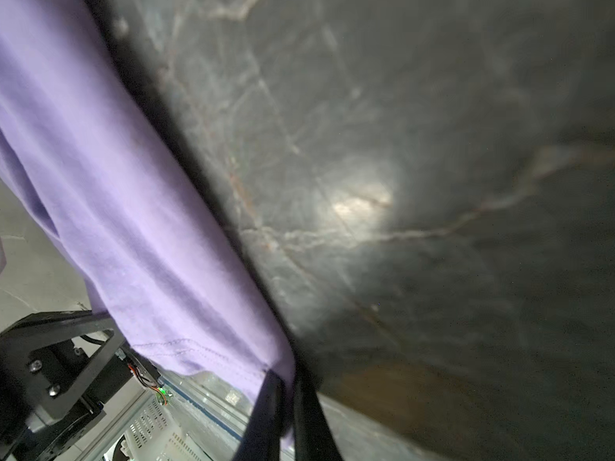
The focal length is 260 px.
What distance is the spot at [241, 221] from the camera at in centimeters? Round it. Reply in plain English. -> I'd estimate 6 cm.
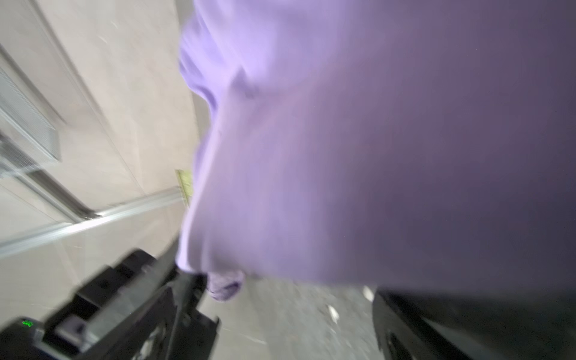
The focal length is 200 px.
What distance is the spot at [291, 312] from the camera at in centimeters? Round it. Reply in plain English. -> I'd estimate 24 cm.
